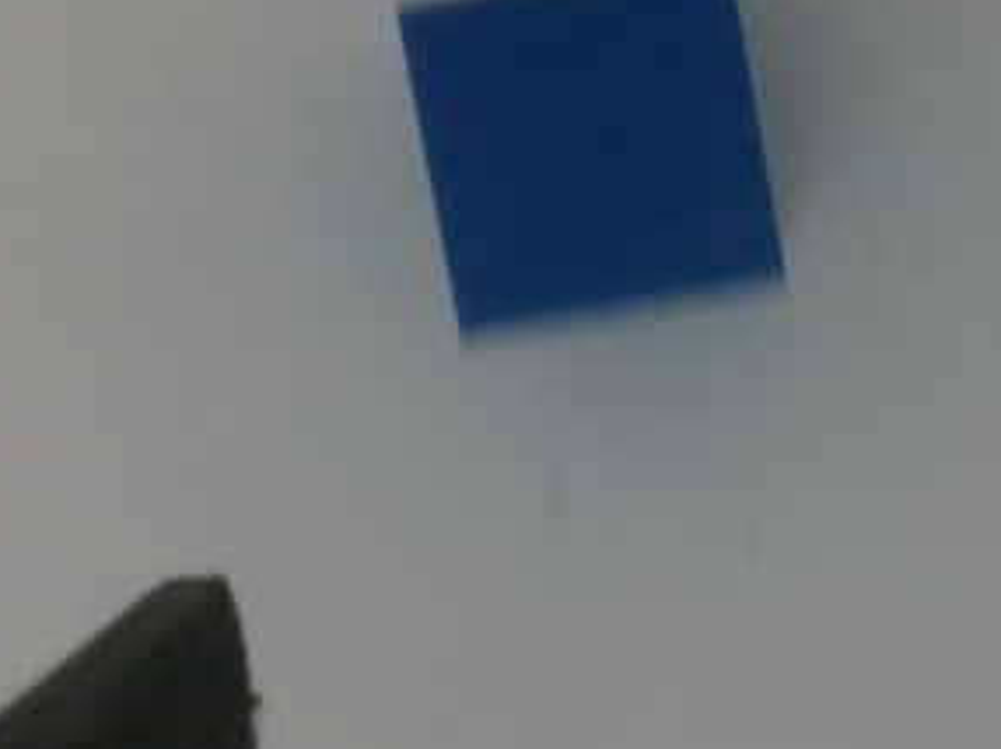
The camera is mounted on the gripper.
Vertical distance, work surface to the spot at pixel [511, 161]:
5.2cm
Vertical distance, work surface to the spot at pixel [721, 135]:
5.1cm
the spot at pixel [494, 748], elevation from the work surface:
0.0cm
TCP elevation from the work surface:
16.9cm
